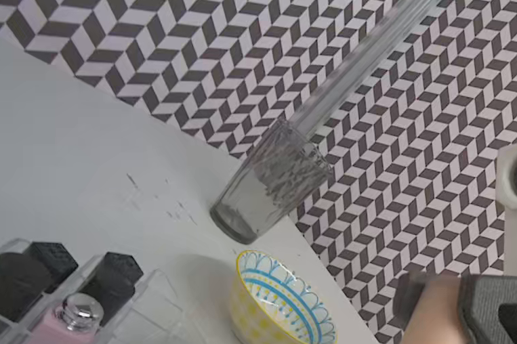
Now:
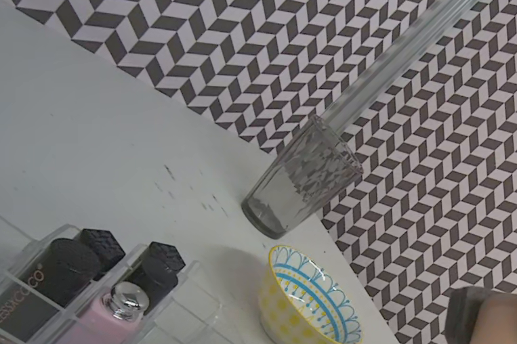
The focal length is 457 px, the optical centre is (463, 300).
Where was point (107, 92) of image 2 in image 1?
[65, 104]
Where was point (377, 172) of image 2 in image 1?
[350, 172]
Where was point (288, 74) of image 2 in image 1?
[254, 78]
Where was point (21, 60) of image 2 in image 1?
out of view
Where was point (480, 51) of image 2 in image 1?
[447, 47]
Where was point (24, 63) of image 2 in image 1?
out of view
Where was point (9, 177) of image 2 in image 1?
out of view
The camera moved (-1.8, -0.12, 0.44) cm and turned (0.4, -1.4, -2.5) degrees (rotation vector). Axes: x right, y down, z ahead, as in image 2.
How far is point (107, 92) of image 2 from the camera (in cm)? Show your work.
Match in image 1: (65, 104)
Lens distortion: small, but non-square pixels can throw off triangulation
Estimated depth ≈ 50.1 cm
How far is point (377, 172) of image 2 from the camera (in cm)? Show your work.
Match in image 1: (350, 172)
Lens distortion: small, but non-square pixels can throw off triangulation
Estimated depth ≈ 82.7 cm
